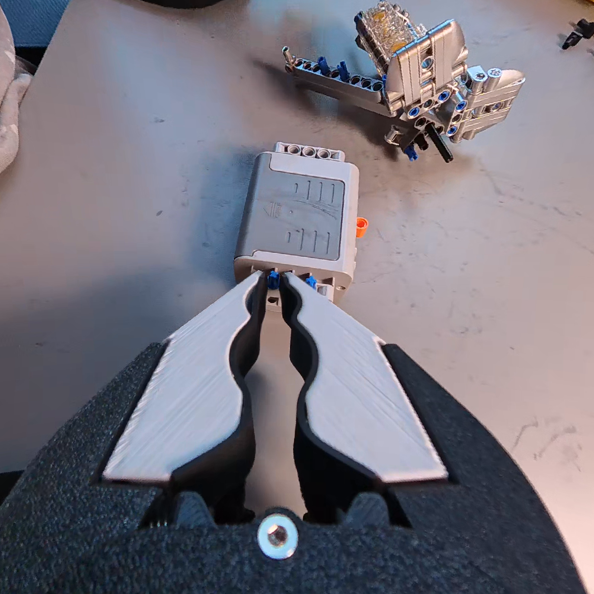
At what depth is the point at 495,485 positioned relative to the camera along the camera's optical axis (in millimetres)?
63

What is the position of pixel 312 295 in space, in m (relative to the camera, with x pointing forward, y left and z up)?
(0.120, -0.005, 0.000)

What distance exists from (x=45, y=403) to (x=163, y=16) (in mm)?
287

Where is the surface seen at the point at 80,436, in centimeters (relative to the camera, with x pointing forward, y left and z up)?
(6.7, 4.4, -2.9)

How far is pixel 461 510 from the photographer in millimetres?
59

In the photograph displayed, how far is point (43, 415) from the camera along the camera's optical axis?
5.83 inches

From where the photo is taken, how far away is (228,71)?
252 millimetres

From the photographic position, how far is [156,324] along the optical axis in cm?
17.1

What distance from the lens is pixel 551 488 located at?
15.8 cm

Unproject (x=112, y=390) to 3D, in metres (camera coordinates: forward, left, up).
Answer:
(0.078, 0.044, -0.022)

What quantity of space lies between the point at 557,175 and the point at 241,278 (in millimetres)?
218

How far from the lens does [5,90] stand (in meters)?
0.210

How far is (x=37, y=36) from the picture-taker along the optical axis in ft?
1.234

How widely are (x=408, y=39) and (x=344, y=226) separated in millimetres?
126

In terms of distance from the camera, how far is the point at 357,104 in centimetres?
21.8
